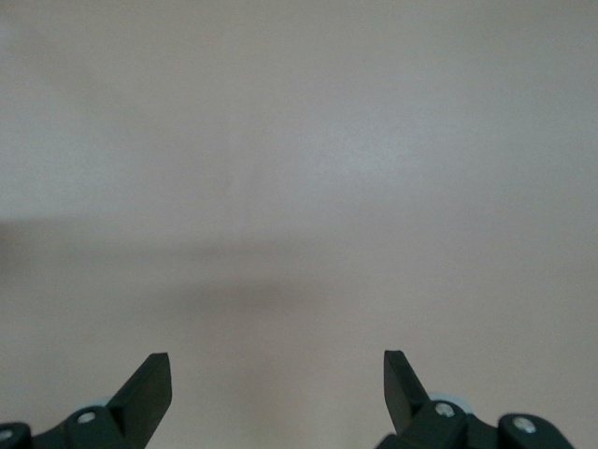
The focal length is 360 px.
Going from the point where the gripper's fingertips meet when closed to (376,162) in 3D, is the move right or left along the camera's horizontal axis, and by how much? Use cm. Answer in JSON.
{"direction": "right", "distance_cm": 13.8}

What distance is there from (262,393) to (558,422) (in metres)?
0.540

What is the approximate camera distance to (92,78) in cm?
61.9

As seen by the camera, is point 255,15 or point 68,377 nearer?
point 255,15

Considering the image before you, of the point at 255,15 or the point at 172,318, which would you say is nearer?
the point at 255,15

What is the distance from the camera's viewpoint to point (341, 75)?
60.5cm

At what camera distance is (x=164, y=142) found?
62.5cm

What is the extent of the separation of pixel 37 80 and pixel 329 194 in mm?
543

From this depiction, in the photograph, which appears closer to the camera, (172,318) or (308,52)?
(308,52)

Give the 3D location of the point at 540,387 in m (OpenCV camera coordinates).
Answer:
(0.431, 0.291, 0.645)

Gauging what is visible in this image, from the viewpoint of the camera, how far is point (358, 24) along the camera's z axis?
0.596 meters

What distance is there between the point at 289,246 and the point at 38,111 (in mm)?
498

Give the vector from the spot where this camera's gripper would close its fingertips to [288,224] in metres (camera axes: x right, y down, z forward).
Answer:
(-0.012, -0.061, 0.468)

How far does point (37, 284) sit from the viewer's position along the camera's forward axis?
0.655m

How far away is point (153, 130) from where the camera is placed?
2.046ft

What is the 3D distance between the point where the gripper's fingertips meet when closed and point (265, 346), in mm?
518

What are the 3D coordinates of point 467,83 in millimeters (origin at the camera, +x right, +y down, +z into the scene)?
(278, -237, 599)

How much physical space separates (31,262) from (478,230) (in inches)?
31.54

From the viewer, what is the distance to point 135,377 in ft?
0.416

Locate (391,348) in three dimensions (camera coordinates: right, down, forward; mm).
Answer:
(162, 220, 647)

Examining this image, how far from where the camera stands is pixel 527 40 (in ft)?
1.933

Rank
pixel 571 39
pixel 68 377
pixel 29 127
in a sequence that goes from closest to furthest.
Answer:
pixel 571 39 < pixel 29 127 < pixel 68 377

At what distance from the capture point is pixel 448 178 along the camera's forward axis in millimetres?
616

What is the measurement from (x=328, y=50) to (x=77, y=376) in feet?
2.433

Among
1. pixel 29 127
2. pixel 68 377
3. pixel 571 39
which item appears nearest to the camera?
pixel 571 39

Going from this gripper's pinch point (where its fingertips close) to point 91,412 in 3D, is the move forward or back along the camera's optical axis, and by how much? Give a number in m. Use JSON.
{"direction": "back", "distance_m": 0.058}

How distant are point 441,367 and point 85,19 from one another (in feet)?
2.846
